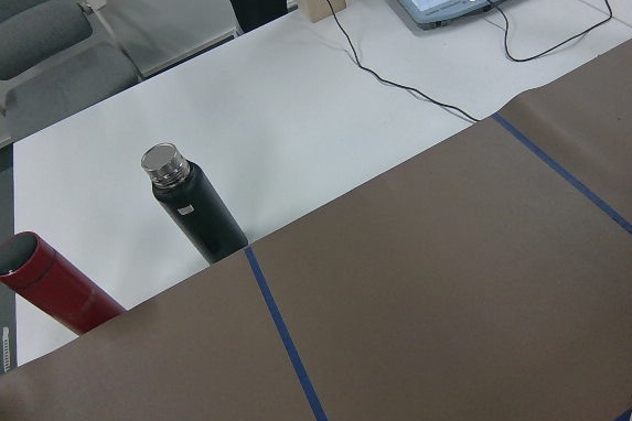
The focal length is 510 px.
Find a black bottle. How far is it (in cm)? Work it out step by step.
Pixel: (182, 189)
Endpoints: (170, 215), (212, 187)
Apparent size = √((212 − 170)² + (215 − 187)²) = 50 px
Physical size ≈ 6.5 cm
Depth = focal length × physical size / apparent size = 510 × 6.5 / 50 = 66.3 cm
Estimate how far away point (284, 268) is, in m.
0.654
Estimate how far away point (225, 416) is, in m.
0.548
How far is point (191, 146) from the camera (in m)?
1.014
